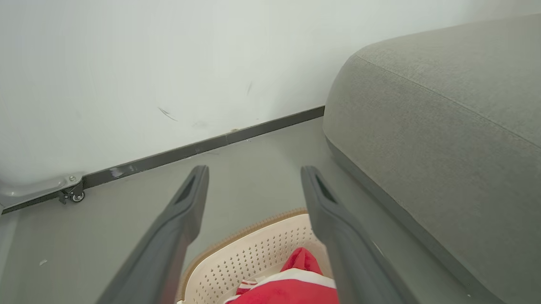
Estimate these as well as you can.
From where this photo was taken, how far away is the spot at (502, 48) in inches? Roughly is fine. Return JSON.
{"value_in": 17}
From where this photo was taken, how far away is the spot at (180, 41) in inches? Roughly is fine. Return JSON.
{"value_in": 23}
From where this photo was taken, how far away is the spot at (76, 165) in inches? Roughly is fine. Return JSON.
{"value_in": 25}
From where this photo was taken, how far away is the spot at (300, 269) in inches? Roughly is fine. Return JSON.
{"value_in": 16}
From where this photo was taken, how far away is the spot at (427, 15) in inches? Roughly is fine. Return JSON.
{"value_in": 34}
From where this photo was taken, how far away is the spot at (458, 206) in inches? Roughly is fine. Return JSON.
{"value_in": 15}
